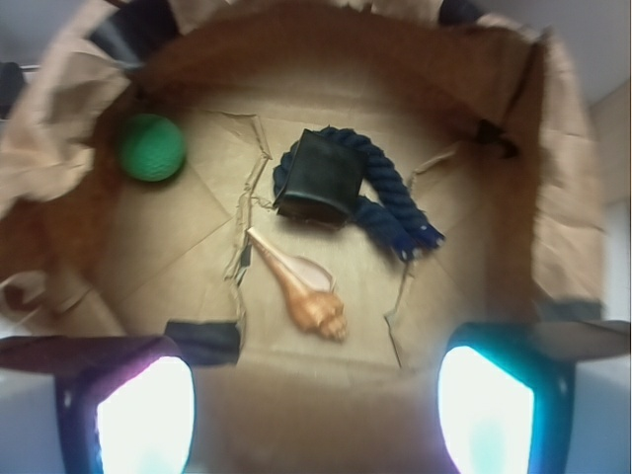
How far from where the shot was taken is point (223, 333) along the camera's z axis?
0.202 meters

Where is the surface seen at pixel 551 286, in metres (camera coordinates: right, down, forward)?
(0.093, 0.017, 0.115)

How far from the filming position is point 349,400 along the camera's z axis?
0.199 m

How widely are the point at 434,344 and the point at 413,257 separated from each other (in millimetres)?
58

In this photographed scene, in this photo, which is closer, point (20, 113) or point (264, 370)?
point (20, 113)

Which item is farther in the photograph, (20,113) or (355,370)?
(355,370)

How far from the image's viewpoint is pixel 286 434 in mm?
193

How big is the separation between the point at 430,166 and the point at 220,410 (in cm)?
21.5

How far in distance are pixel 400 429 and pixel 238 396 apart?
0.336ft

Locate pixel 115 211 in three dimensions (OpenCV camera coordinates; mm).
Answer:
(-124, -20, 214)

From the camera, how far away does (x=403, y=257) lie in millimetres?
200

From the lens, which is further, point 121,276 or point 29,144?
point 121,276

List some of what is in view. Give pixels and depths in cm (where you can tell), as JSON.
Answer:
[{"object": "black block", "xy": [316, 179]}, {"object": "green ball", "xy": [152, 148], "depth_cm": 20.2}, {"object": "shell", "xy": [301, 288]}]

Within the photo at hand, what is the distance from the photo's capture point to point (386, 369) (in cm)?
20.4

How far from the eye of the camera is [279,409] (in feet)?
0.643

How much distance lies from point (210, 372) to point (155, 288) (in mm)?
64

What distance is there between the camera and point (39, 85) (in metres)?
0.124

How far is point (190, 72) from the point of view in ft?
0.733
